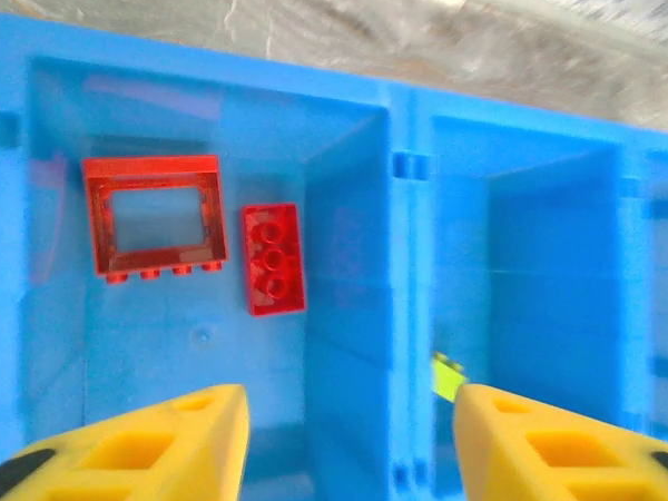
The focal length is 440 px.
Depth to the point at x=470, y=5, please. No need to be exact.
35 cm
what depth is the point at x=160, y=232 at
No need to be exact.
25 cm
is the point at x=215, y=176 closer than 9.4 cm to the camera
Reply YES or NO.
NO
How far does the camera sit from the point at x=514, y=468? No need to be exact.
6 cm
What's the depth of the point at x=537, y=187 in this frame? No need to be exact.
30 cm
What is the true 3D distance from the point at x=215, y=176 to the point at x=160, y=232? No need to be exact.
5 cm
